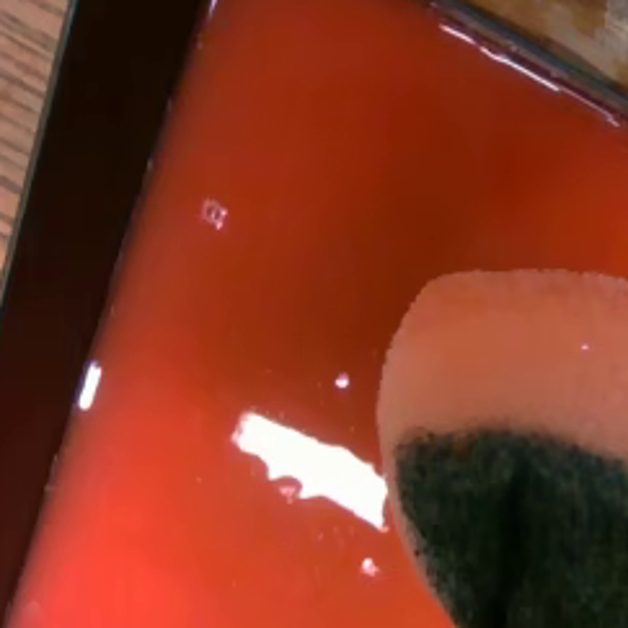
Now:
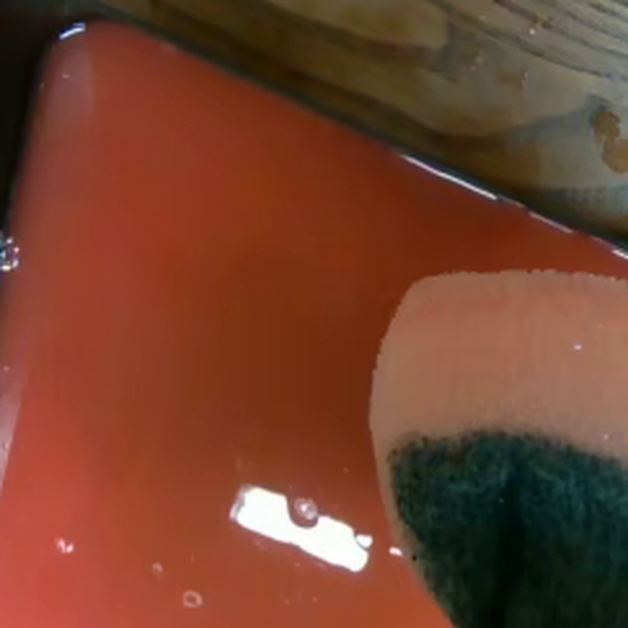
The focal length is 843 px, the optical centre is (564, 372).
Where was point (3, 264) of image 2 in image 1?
[149, 187]
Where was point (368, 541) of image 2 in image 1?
hidden
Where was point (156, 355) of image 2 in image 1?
[293, 292]
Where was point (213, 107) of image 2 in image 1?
[385, 37]
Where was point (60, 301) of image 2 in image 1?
[200, 229]
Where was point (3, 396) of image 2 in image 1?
[130, 323]
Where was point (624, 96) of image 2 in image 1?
out of view
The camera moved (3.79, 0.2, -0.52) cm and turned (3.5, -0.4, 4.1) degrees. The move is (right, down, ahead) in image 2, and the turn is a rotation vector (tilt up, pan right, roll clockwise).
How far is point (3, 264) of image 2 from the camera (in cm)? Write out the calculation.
Match in image 1: (149, 187)
Lens distortion: too large to triangulate
Depth by eye ~ 20.2 cm
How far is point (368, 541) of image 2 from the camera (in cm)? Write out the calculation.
Match in image 1: hidden, so can't triangulate
Depth by eye ~ 23.2 cm
